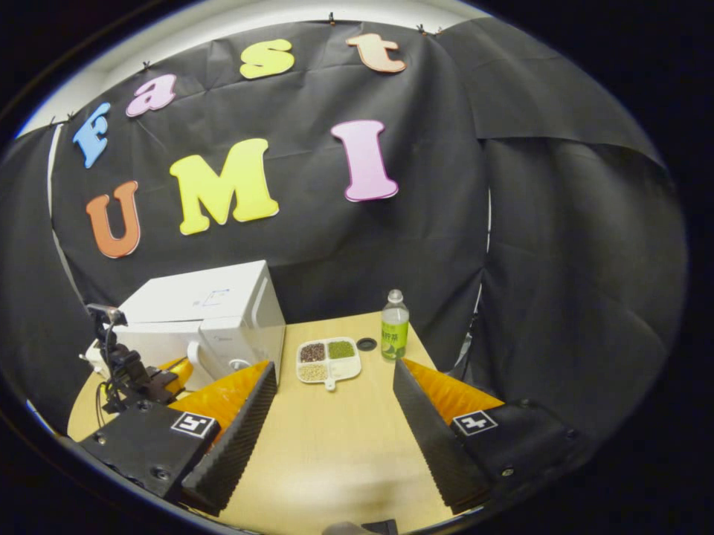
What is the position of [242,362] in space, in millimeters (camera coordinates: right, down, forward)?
(-217, 210, 386)

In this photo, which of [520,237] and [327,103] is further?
[520,237]

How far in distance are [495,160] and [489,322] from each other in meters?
0.74

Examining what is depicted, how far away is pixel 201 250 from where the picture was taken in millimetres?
699

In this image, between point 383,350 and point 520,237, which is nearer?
point 383,350

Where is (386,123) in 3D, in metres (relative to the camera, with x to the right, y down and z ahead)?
(0.110, -0.518, 0.619)

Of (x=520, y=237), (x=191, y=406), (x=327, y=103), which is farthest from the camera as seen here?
(x=520, y=237)

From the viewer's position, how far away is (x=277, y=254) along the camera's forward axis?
0.76m

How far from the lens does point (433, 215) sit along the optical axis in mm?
773

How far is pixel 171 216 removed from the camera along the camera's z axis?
2.026 feet

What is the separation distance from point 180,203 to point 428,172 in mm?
850

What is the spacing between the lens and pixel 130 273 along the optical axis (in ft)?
2.07

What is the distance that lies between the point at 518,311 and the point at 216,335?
0.95 m

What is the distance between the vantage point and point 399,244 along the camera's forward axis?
80.5 centimetres

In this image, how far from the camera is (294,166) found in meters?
0.66

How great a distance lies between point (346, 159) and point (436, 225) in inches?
15.52

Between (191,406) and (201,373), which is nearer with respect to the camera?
(191,406)

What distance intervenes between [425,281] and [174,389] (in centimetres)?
86.1

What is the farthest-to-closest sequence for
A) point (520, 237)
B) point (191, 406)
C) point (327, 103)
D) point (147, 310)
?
point (520, 237)
point (327, 103)
point (147, 310)
point (191, 406)

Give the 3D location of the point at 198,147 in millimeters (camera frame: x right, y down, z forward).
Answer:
(-508, -468, 559)

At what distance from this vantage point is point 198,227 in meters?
0.67

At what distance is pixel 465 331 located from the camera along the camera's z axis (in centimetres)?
106.5

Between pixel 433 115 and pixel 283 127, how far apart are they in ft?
1.64
